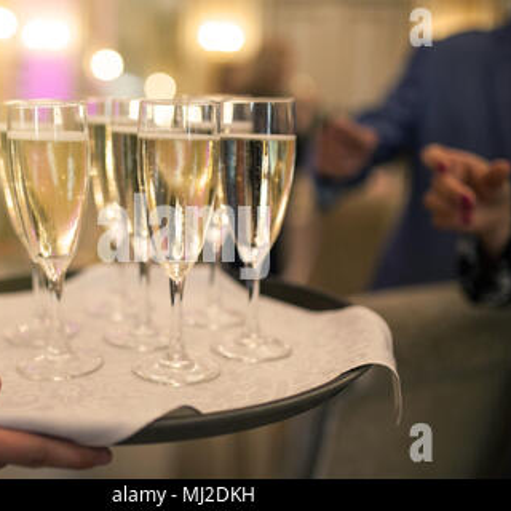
> camera to the glass base near [178, 371] distance pls
Answer in a sentence.
Its depth is about 0.750 meters.
> Distance to pixel [118, 112] exceeds distance to the white napkin on tray near [112, 390] by how much? Answer in a sentence.
Pixel [118, 112] is farther by 0.125 meters.
> How far does the champagne flute near [179, 214] lie from the point of view of this shot? Answer in a sentence.
It's roughly 0.733 meters from the lens.
> Estimate how far from the lens the serving tray near [238, 415] is. Answer in a sentence.
That's 0.669 meters.
